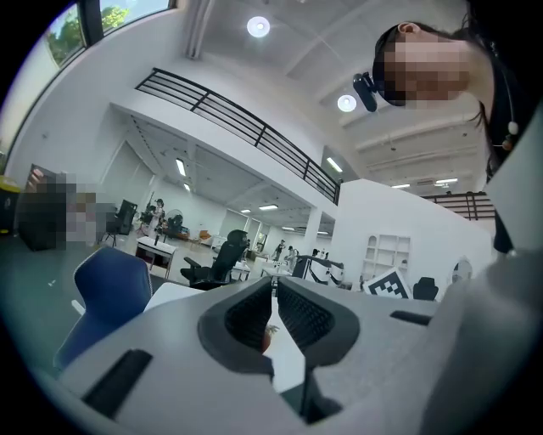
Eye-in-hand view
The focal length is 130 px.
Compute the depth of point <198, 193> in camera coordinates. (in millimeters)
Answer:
5360
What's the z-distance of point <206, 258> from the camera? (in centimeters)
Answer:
444.4
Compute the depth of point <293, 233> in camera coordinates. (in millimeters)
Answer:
6773
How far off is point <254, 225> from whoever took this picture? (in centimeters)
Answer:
637.1
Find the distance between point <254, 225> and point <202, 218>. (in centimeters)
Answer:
250.2
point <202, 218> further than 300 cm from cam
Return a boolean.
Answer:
True
